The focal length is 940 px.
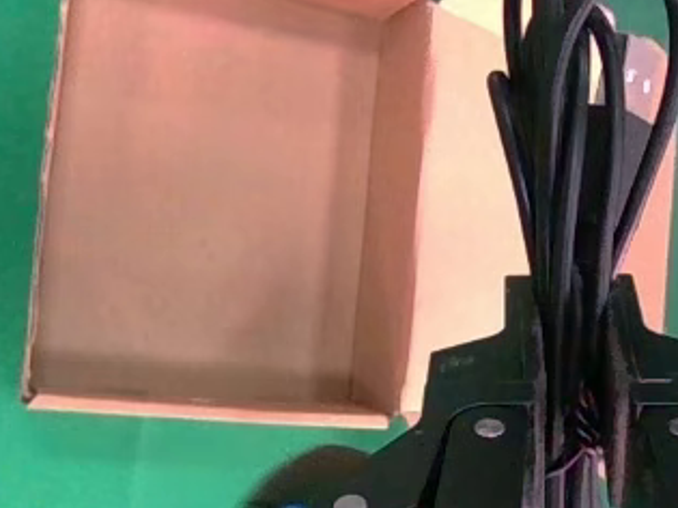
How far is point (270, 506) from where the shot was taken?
20.36 inches

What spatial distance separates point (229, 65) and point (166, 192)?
76 mm

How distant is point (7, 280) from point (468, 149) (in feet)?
0.808

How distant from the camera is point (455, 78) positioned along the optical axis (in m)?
0.523

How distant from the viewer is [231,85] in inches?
20.52

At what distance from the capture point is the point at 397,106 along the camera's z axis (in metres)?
0.529

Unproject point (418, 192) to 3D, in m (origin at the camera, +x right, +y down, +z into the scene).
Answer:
(0.044, -0.032, 0.501)

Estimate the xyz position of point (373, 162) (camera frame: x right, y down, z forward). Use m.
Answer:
(0.021, -0.051, 0.539)

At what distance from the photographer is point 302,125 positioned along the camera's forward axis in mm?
531

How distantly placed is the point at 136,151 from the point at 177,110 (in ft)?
0.099

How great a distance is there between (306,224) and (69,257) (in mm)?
120

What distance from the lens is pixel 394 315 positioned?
19.64 inches

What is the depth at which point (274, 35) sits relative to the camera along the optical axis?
530 millimetres

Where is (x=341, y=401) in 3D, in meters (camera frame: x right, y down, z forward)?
(0.003, 0.082, 0.528)

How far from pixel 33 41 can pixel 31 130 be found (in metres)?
0.044

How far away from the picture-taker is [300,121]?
20.90 inches

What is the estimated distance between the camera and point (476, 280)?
54.3cm

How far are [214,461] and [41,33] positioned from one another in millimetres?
232
